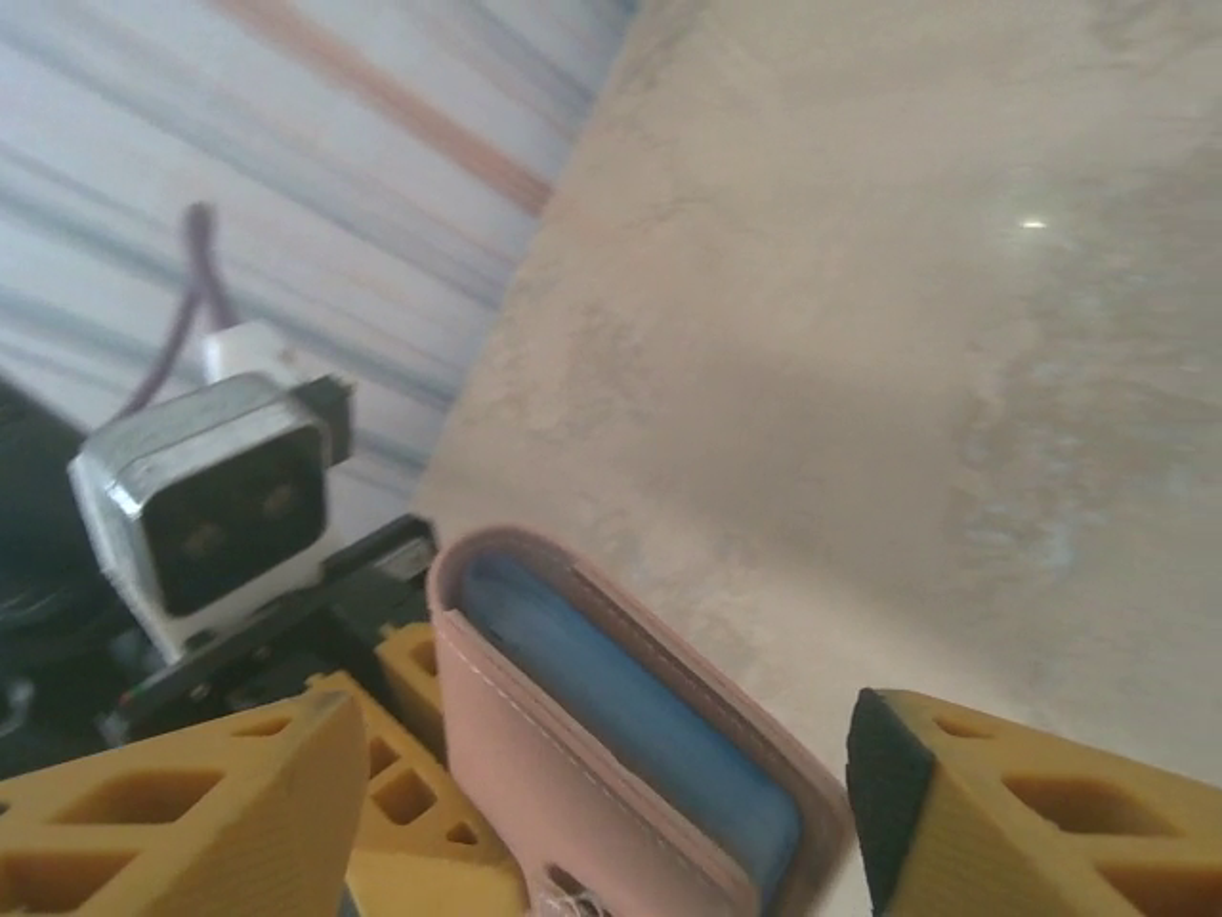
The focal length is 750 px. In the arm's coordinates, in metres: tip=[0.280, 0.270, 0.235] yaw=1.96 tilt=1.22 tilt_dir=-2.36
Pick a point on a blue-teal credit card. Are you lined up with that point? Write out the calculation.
Blue-teal credit card: at (608, 692)
Going straight down, the gripper lands at: (700, 746)
Offset right in the picture ≈ -0.012 m
Offset up in the picture ≈ 0.008 m
Picture right, in the arm's axes = (cos(yaw), sin(yaw)) = (cos(1.96), sin(1.96)) = (-0.379, 0.925)
Picture up, in the arm's axes = (-sin(yaw), cos(yaw)) = (-0.925, -0.379)
Move = offset right · picture right + offset up · picture up = -0.012 · (-0.379, 0.925) + 0.008 · (-0.925, -0.379) = (-0.003, -0.014) m
New position = tip + move = (0.280, 0.270) + (-0.003, -0.014) = (0.277, 0.256) m
Length of the move = √((-0.003)² + (-0.014)²) = 0.014 m
Lined up (within 0.02 m)? 0.014 < 0.02, so yes
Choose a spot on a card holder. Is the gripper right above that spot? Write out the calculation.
Card holder: at (592, 831)
Going straight down, the gripper lands at: (700, 746)
Offset right in the picture ≈ -0.022 m
Offset up in the picture ≈ -0.009 m
Picture right, in the arm's axes = (cos(yaw), sin(yaw)) = (cos(1.96), sin(1.96)) = (-0.379, 0.925)
Picture up, in the arm's axes = (-sin(yaw), cos(yaw)) = (-0.925, -0.379)
Move = offset right · picture right + offset up · picture up = -0.022 · (-0.379, 0.925) + (-0.009) · (-0.925, -0.379) = (0.017, -0.017) m
New position = tip + move = (0.280, 0.270) + (0.017, -0.017) = (0.297, 0.253) m
Length of the move = √(0.017² + (-0.017)²) = 0.024 m
Lined up (within 0.02 m)? 0.024 ≥ 0.02, so no
